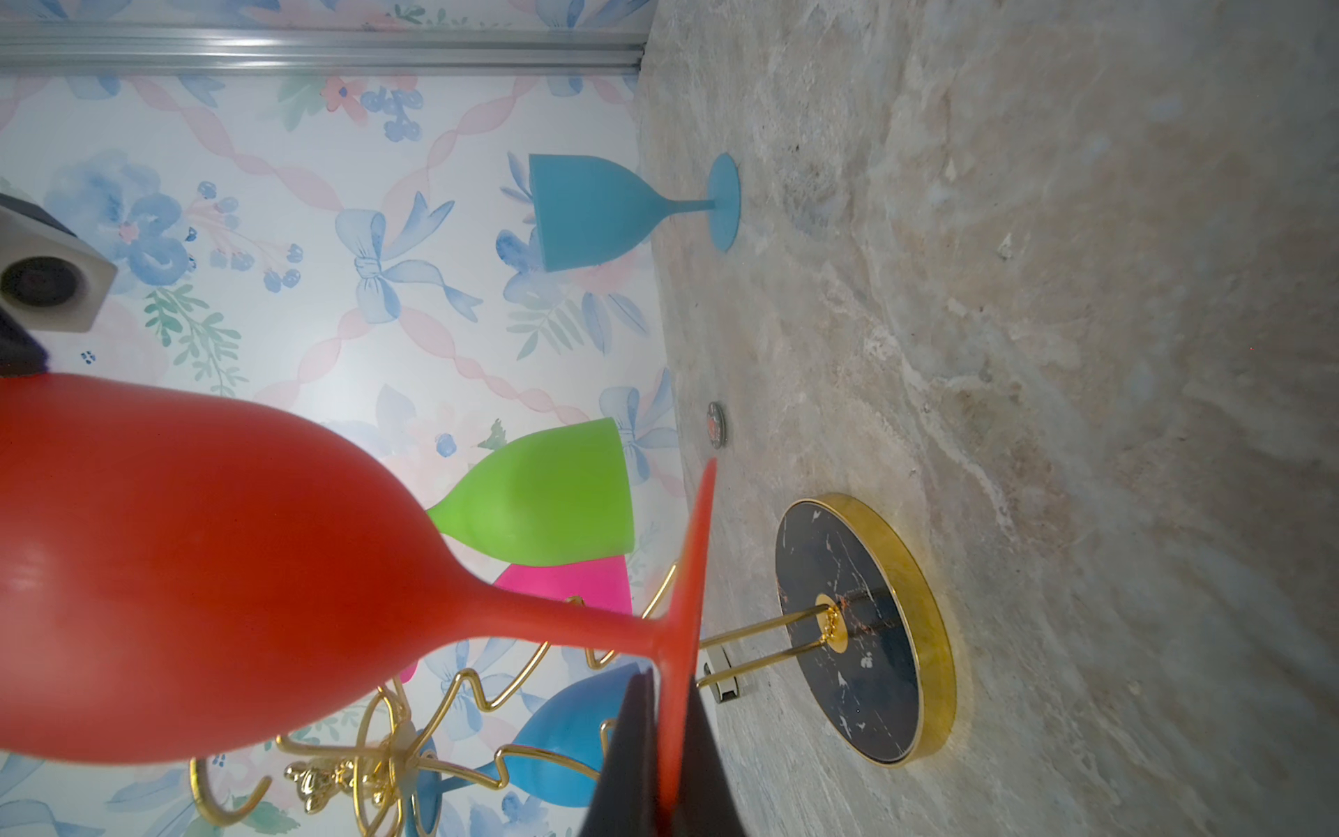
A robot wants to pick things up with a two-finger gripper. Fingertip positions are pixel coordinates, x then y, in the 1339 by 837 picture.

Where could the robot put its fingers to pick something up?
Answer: [[753, 601], [766, 691]]

